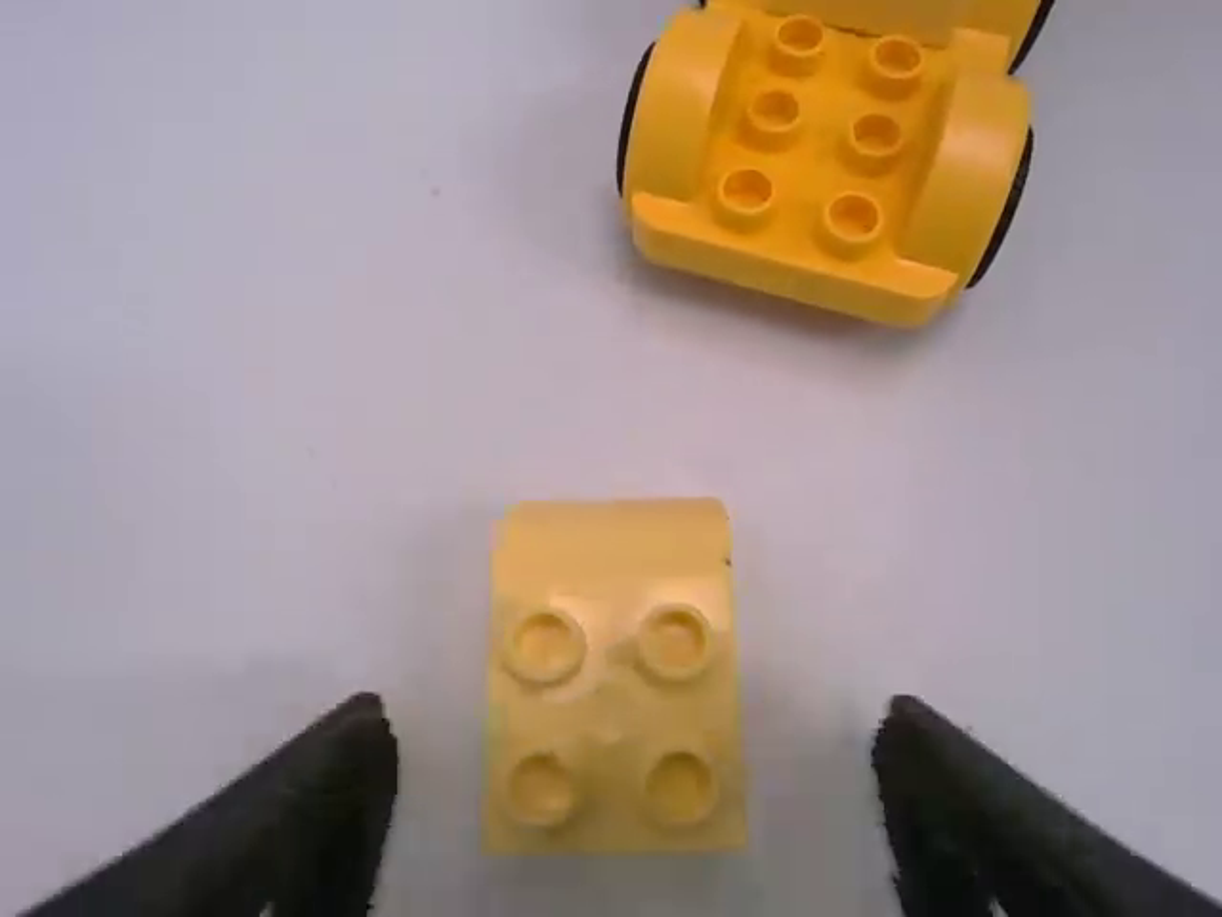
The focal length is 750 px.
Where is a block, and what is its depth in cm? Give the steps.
Location: (613, 744)
Edges: (610, 502), (615, 850)
Size in the image = √((615 - 610)² + (850 - 502)²) = 348 px
True size ≈ 4.3 cm
Depth = focal length × true size / size in the image = 750 × 4.3 / 348 = 9.3 cm
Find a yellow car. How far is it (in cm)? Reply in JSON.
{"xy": [825, 153], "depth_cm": 11.6}
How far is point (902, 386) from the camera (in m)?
0.126
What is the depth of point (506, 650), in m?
0.090
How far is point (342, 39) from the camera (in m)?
0.155
